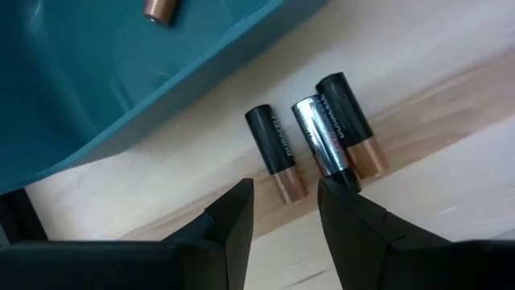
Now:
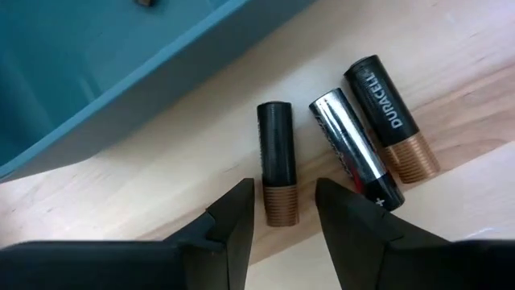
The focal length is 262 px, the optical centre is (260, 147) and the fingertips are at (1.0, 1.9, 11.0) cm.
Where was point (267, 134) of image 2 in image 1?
[258, 133]
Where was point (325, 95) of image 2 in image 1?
[301, 102]
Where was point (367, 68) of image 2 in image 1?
[332, 83]
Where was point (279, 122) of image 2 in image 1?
[265, 123]
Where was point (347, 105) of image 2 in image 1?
[318, 111]
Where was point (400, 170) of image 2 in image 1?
[356, 167]
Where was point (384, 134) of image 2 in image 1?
[344, 138]
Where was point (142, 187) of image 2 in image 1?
[165, 177]
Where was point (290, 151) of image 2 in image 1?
[281, 145]
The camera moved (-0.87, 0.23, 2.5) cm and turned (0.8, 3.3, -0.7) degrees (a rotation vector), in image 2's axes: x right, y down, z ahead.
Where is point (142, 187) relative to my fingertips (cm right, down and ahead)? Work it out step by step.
Match in image 1: (165, 177)
Lens distortion: small
Without the rotation = (165, 177) rotated by (-0.8, -3.3, 0.7) degrees = (147, 180)
Parallax in y = 180 − 187 = -7 px, too small to triangulate
Depth ≈ 12.0 cm
Right of the camera = (x − centre x) × depth / focal length = (142 − 260) × 12.0 / 262 = -5.4 cm
Down from the camera = (y − centre y) × depth / focal length = (187 − 147) × 12.0 / 262 = 1.8 cm
From the fingertips = (right, down, depth) − fingertips = (-5.4, 1.8, 12.0) − (1.0, 1.9, 11.0) = (-6.4, -0.1, 1.0) cm
Is that point where the fingertips would close? no
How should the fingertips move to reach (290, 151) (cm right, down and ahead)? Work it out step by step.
Match in image 1: (281, 145)
Lens distortion: small
Without the rotation = (281, 145) rotated by (-0.8, -3.3, 0.7) degrees = (266, 149)
Parallax in x = 266 − 290 = -24 px
Pixels from centre = 266 − 260 = 6 px
Depth = (focal length × move right − pixels from centre × move ahead) / parallax = (262 × (-0.87) − 6 × 2.5) / (-24) = (-227.94 − 15) / (-24) = -242.94 / (-24) = 10.1 cm
Right of the camera = (x − centre x) × depth / focal length = (290 − 260) × 10.1 / 262 = 1.2 cm
Down from the camera = (y − centre y) × depth / focal length = (151 − 147) × 10.1 / 262 = 0.2 cm
From the fingertips = (right, down, depth) − fingertips = (1.2, 0.2, 10.1) − (1.0, 1.9, 11.0) = (0.2, -1.7, -0.9) cm
Is that point where the fingertips would close? no
